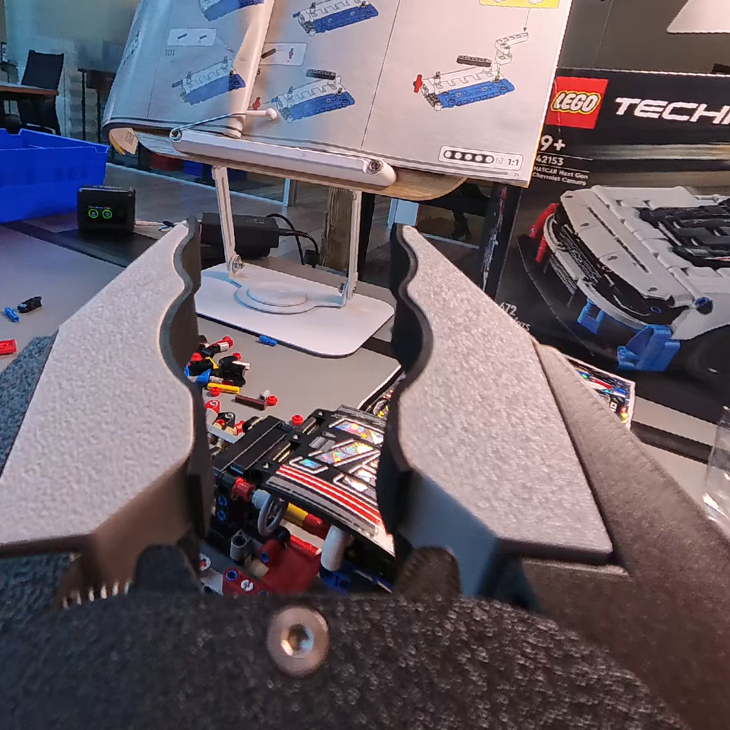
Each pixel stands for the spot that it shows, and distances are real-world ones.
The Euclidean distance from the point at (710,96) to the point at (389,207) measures 3.824 m.
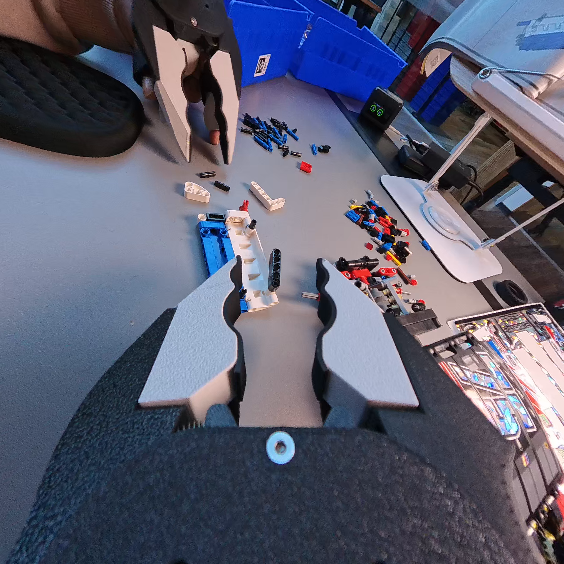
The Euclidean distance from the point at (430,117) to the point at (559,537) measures 5.345 m.
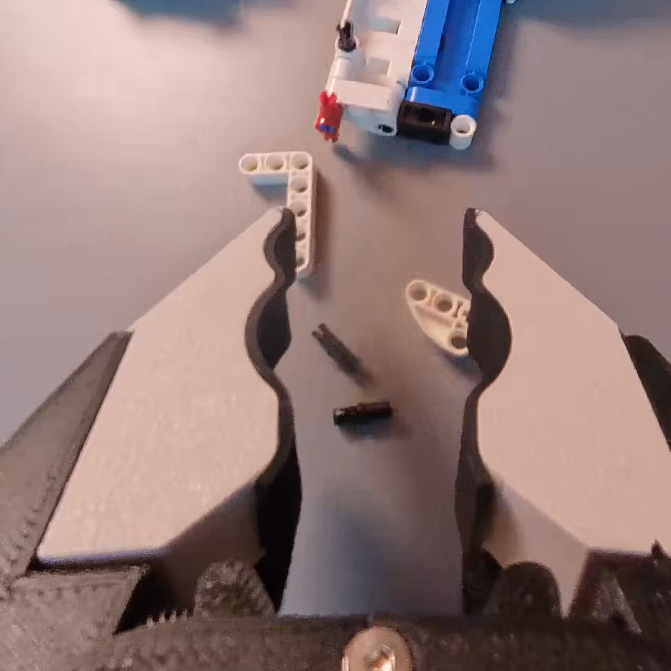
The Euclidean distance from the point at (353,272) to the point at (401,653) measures 0.130 m.
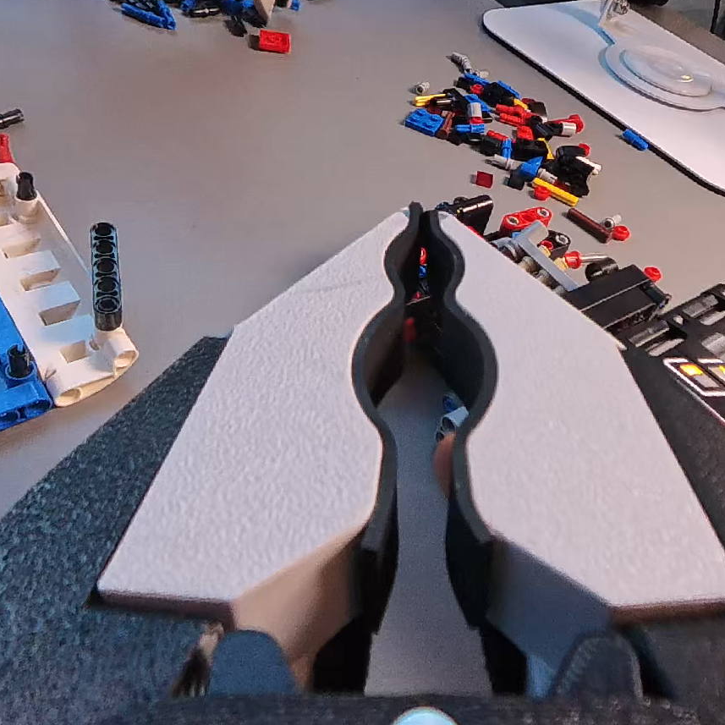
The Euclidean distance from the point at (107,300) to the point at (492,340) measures 0.144 m.
